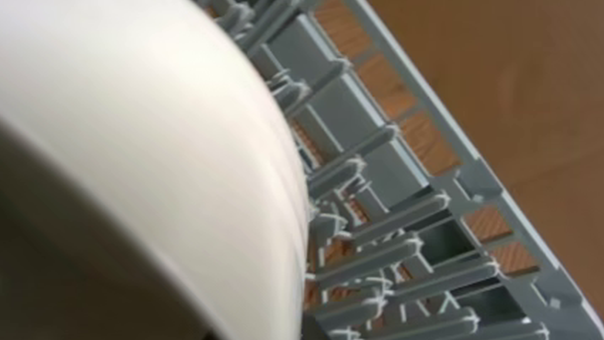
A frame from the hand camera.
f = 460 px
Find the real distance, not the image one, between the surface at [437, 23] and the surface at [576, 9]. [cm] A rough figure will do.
13 cm
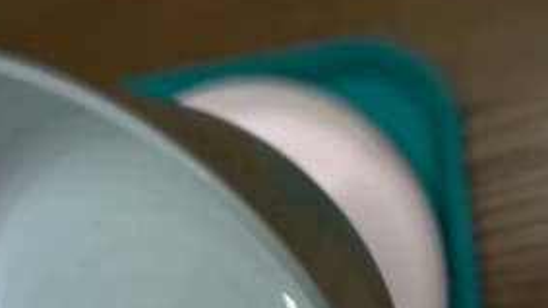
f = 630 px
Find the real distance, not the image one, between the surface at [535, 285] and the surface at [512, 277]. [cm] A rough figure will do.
1 cm
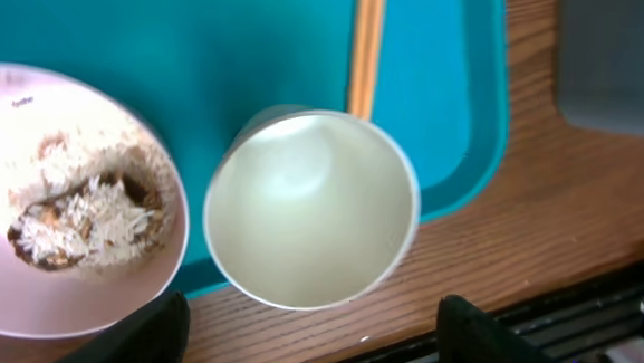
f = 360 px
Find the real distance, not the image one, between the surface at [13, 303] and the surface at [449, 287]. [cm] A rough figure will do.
26 cm
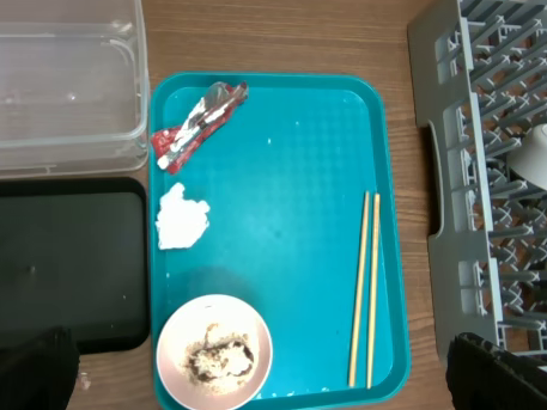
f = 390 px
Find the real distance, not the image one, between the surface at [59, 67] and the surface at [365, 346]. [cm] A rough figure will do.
51 cm
